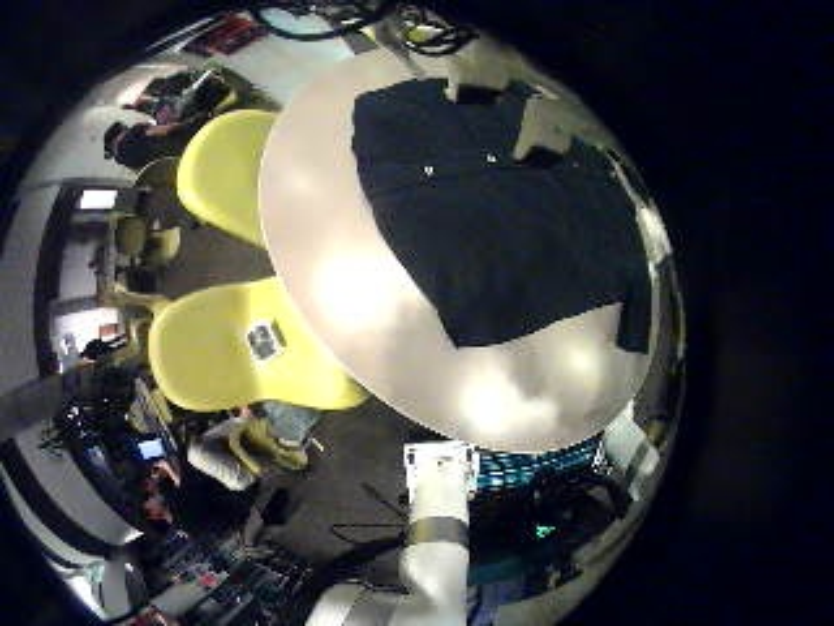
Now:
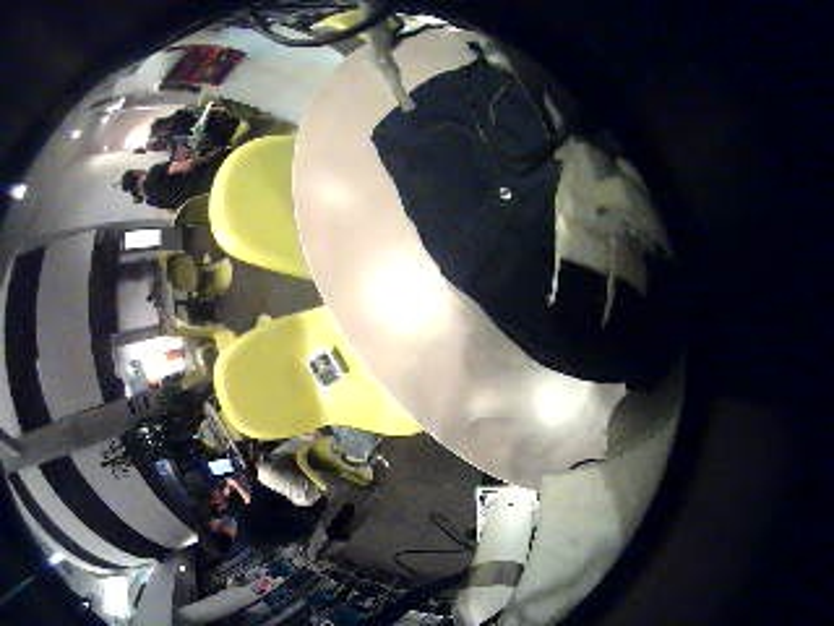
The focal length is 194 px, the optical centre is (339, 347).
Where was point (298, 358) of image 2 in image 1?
[236, 329]
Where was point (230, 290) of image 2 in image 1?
[174, 263]
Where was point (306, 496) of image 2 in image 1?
[238, 480]
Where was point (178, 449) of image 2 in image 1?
[111, 433]
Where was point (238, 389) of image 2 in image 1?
[172, 355]
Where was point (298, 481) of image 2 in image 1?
[230, 463]
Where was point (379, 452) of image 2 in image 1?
[313, 435]
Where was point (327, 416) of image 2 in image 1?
[261, 390]
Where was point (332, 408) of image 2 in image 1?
[267, 382]
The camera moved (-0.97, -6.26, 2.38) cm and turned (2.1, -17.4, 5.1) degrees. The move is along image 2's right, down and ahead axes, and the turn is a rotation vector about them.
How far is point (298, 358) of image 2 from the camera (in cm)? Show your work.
In image 1: (236, 329)
Lens distortion: small
Corrected for the turn = (236, 329) rotated by (-2.1, 17.4, -5.1) degrees = (302, 343)
Parallax in y = 343 - 358 = -15 px
Pixels from centre = 343 - 347 = -4 px
Depth = (focal length × move down - pixels from centre × move ahead) / parallax = (194 × (-6.26) - (-4) × 2.38) / (-15) = (-1214.44 - (-9.52)) / (-15) = -1204.92 / (-15) = 80.3 cm
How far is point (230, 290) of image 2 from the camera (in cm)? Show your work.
In image 1: (174, 263)
Lens distortion: too large to triangulate
Depth ≈ 231.5 cm
